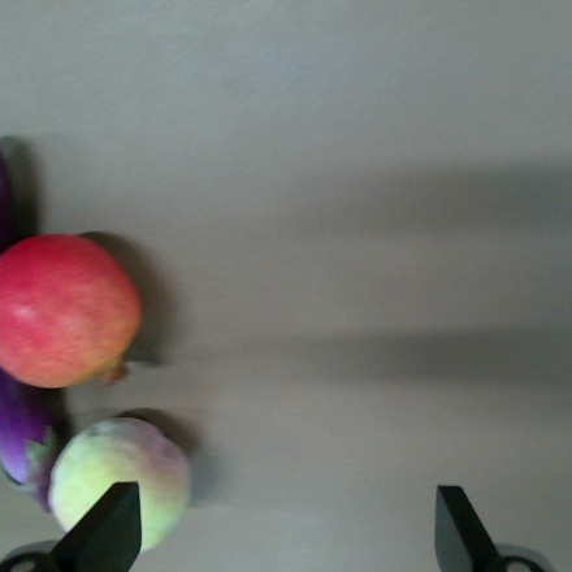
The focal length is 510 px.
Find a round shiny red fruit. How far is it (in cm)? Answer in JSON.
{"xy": [56, 310], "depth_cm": 23.6}
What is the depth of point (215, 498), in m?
0.35
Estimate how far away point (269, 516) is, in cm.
35.2
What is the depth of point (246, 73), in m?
0.24
